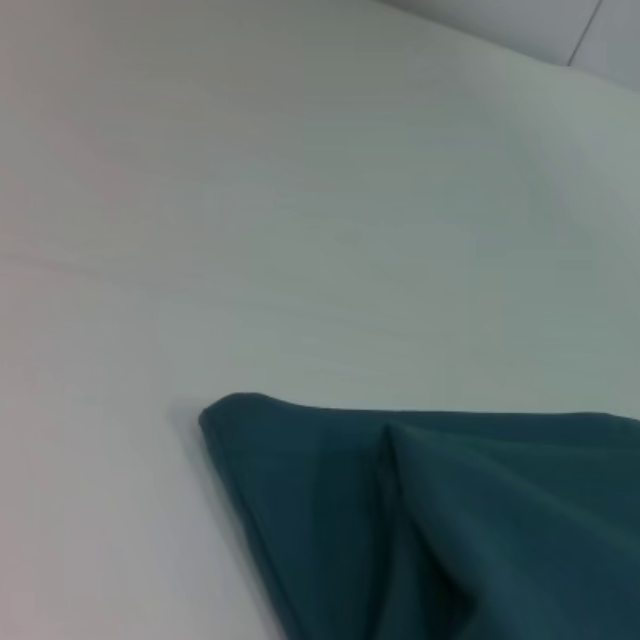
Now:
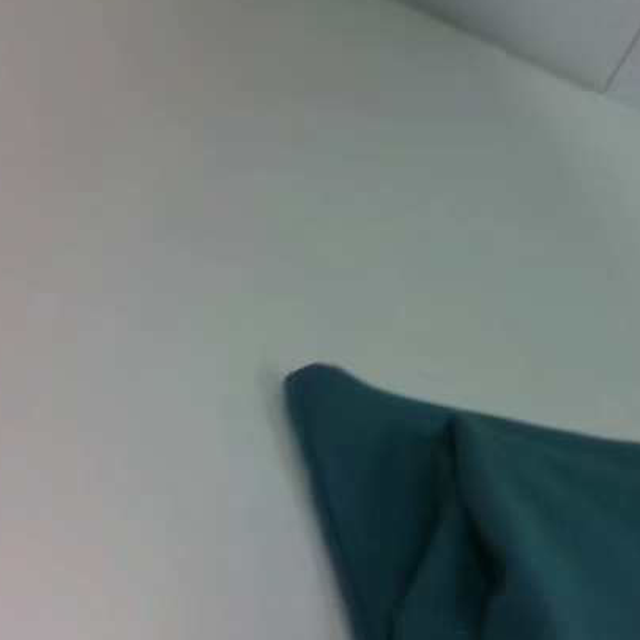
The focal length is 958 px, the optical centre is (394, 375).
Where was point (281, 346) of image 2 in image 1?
[193, 379]
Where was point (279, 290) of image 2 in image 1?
[194, 314]
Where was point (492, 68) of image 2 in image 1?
[446, 49]
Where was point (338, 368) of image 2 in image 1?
[258, 395]
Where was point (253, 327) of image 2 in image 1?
[158, 360]
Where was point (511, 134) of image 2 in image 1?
[468, 117]
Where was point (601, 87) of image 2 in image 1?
[565, 60]
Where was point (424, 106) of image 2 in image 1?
[370, 94]
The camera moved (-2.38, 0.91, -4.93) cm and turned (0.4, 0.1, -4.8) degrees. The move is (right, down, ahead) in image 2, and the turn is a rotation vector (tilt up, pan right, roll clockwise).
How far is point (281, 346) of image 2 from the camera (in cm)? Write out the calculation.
In image 1: (193, 379)
Lens distortion: small
Corrected for the turn = (193, 379) rotated by (-0.4, -0.1, 4.8) degrees = (191, 369)
Disparity in x = 191 − 281 = -90 px
Pixels from centre = 191 − 394 = -203 px
Depth = (focal length × move right − pixels from centre × move ahead) / disparity = (958 × (-2.38) − (-203) × (-4.93)) / (-90) = (-2280.04 − 1000.79) / (-90) = -3280.83 / (-90) = 36.5 cm
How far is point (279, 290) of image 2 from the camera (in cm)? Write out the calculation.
In image 1: (194, 314)
Lens distortion: small
Corrected for the turn = (194, 314) rotated by (-0.4, -0.1, 4.8) degrees = (198, 304)
Disparity in x = 198 − 279 = -81 px
Pixels from centre = 198 − 394 = -196 px
Depth = (focal length × move right − pixels from centre × move ahead) / disparity = (958 × (-2.38) − (-196) × (-4.93)) / (-81) = (-2280.04 − 966.28) / (-81) = -3246.32 / (-81) = 40.1 cm
